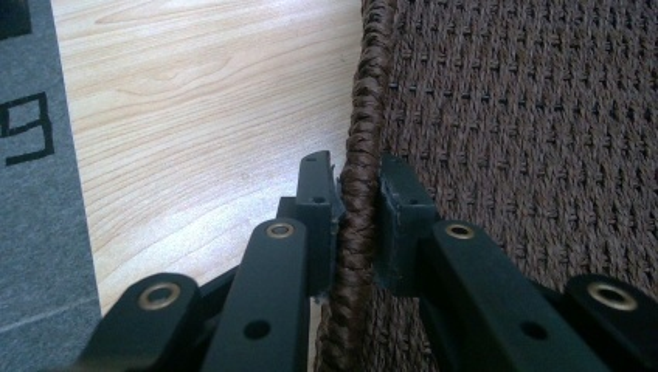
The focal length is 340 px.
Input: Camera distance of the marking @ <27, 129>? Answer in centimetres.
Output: Roughly 87.6 cm.
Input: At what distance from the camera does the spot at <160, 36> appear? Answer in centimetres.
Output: Looks like 23.4 cm.
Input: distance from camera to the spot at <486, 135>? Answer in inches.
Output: The depth is 8.5 in.
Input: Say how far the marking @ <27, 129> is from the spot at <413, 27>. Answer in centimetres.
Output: Approximately 106.5 cm.
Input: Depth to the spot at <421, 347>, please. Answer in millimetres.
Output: Maybe 178 mm.
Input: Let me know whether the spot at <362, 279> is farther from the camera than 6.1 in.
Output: no
